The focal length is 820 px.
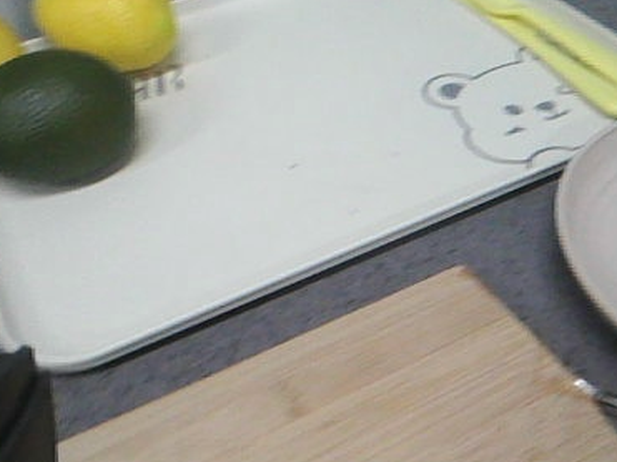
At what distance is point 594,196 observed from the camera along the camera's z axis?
15.33 inches

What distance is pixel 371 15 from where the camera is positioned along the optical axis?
1.743ft

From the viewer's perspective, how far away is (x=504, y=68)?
0.477 meters

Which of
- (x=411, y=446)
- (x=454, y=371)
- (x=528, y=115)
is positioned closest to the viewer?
(x=411, y=446)

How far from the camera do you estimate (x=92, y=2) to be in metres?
0.450

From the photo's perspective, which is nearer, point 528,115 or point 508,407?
point 508,407

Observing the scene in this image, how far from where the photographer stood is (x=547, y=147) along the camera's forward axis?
427 mm

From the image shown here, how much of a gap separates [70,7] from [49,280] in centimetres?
16.1

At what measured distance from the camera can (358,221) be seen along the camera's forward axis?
0.391 metres

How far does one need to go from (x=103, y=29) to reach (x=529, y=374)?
29.2cm

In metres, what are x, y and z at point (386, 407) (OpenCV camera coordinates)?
(0.029, 0.065, 0.303)

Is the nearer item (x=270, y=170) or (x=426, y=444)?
(x=426, y=444)

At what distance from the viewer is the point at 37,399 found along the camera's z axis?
0.117 m

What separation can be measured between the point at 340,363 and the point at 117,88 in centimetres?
18.2

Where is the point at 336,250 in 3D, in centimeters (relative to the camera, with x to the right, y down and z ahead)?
(1.3, 0.8, 36.2)

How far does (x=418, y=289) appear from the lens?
34.4 cm

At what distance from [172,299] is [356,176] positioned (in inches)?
4.51

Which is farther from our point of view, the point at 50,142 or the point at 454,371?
the point at 50,142

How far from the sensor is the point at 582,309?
1.153 feet

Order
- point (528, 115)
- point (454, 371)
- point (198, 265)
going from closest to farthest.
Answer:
point (454, 371)
point (198, 265)
point (528, 115)

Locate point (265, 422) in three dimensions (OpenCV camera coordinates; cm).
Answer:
(-1.6, 7.0, 30.2)

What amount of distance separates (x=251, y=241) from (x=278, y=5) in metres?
0.222

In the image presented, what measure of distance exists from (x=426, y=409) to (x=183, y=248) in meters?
0.146
